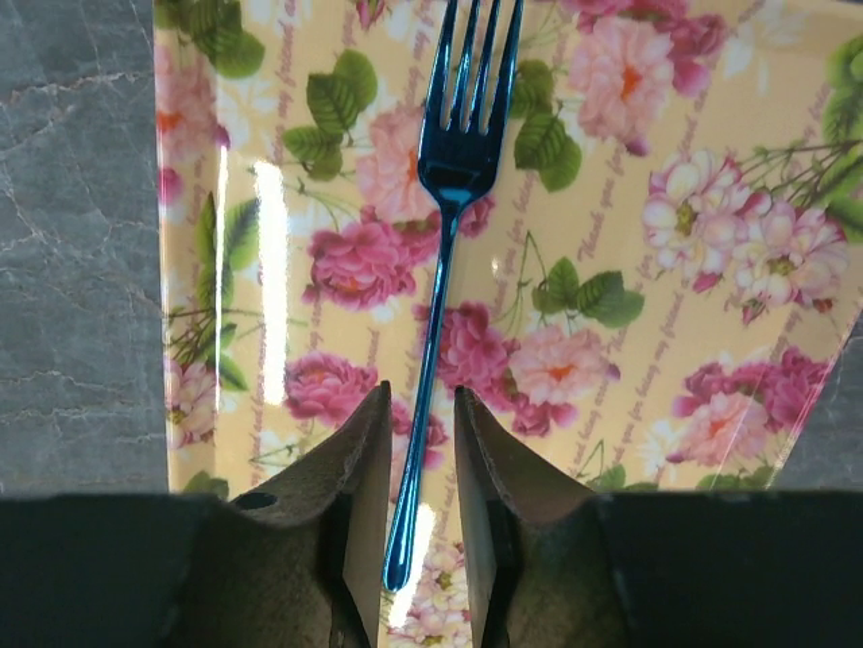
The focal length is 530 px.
Question: Along the tool's pointing axis, how far past the tip is the fork at x=460, y=149? I need it in cm. A rough figure will do. Don't use digits.
Answer: six centimetres

Question: Looking at the image, is the fork at x=460, y=149 situated on the gripper's left or right?
Answer: right

